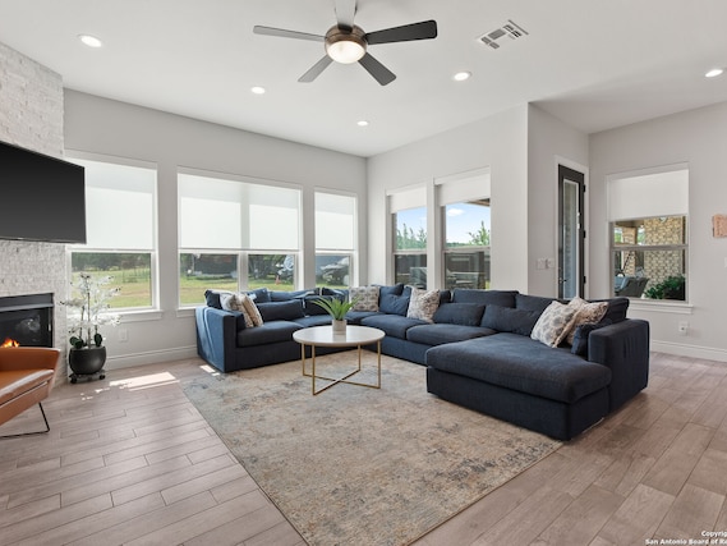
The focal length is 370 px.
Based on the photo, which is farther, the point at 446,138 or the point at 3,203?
the point at 446,138

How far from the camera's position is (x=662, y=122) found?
4968mm

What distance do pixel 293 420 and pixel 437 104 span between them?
12.5 feet

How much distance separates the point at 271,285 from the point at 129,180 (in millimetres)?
2291

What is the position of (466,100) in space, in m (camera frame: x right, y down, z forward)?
(1.18, -1.99, 4.38)

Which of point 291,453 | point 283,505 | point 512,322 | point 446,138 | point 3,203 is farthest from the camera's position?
point 446,138

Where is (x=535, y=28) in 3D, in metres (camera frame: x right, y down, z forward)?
(1.35, -1.92, 3.02)

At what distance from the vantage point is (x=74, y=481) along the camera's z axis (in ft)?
6.58

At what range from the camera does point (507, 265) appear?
476 centimetres

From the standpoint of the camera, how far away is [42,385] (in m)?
2.49

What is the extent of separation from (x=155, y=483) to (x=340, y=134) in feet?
15.7

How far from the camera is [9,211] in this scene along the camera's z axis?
2.94m

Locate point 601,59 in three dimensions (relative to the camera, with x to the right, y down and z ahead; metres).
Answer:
(2.15, -1.94, 3.51)

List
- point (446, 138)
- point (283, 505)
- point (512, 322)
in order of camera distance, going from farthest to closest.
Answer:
1. point (446, 138)
2. point (512, 322)
3. point (283, 505)

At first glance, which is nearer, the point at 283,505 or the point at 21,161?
the point at 283,505

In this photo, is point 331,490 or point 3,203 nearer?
point 331,490

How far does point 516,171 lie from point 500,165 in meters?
0.26

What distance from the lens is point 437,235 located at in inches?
225

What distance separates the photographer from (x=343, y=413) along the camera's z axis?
2945mm

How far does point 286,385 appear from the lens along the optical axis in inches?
142

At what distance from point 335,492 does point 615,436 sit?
1.97 meters

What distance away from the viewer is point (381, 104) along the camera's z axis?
14.6ft

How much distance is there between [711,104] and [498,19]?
3474mm
